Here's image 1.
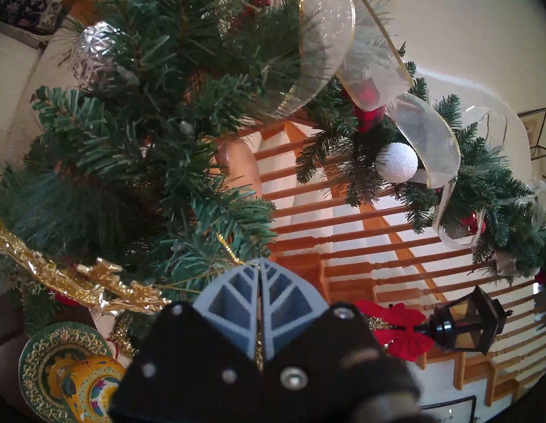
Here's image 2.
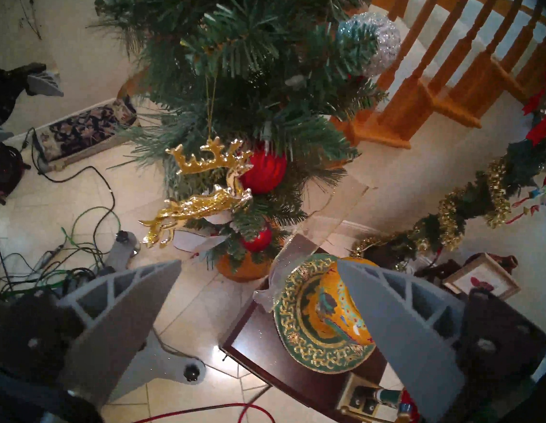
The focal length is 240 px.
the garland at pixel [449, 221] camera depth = 868 mm
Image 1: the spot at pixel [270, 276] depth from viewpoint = 98 mm
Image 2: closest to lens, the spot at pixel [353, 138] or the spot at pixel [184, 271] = the spot at pixel [353, 138]
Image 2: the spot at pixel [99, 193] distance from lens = 1213 mm
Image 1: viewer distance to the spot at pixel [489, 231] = 576 mm
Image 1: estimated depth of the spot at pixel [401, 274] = 973 mm
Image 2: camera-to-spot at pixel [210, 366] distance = 969 mm
